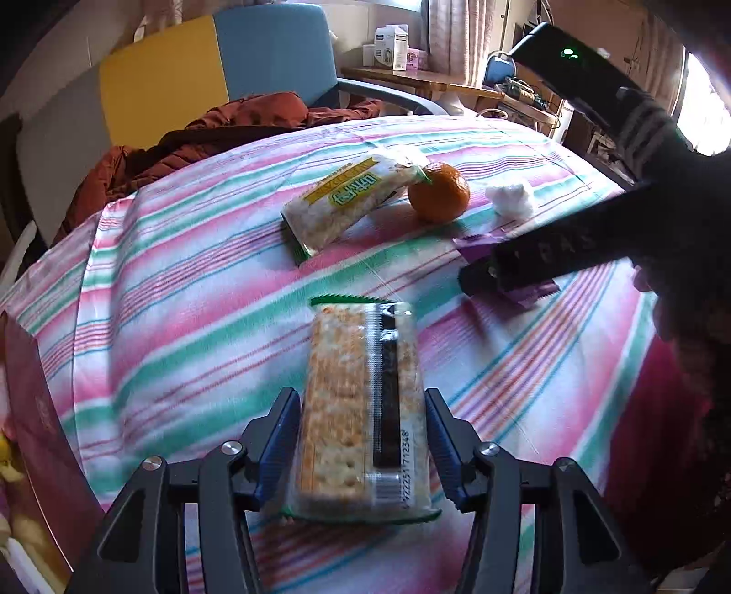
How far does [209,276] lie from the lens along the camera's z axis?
0.562ft

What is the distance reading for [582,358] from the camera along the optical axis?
142 mm

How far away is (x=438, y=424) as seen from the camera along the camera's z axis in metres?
0.09

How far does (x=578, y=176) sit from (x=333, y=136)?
0.43 metres

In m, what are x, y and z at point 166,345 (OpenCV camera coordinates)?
(-0.116, 0.015, 0.140)

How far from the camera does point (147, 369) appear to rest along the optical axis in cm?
12.9

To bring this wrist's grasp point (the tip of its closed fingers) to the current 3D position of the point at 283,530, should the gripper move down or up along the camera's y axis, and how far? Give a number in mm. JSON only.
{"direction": "down", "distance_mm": 53}

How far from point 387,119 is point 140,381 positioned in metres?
0.48

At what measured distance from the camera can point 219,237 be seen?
19.5 centimetres

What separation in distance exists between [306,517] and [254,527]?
29mm

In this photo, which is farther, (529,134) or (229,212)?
(529,134)

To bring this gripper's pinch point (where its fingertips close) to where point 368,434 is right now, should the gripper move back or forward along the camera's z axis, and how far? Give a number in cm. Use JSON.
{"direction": "back", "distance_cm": 3.4}

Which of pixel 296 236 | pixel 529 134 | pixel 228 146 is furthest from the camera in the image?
pixel 529 134

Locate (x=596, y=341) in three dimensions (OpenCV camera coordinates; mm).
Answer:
(171, 15, 149)

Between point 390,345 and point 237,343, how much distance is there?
0.272ft

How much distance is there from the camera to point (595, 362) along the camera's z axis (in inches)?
5.49

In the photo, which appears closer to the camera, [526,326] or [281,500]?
[281,500]

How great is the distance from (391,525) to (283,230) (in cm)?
19.8

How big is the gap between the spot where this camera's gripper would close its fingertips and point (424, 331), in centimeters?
5.1

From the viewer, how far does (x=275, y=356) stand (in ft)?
0.46

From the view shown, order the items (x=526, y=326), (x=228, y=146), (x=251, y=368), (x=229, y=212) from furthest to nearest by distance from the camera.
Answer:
(x=228, y=146)
(x=229, y=212)
(x=526, y=326)
(x=251, y=368)

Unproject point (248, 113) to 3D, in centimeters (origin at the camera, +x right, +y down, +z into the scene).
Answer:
(-19.6, -36.7, 37.0)

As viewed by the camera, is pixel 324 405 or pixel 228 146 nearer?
pixel 324 405

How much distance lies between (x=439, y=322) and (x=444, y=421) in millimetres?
76

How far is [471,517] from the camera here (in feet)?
0.31

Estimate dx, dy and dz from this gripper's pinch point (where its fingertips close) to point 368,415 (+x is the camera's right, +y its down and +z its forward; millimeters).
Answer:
(4, 1, -29)

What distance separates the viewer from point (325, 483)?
0.09 meters
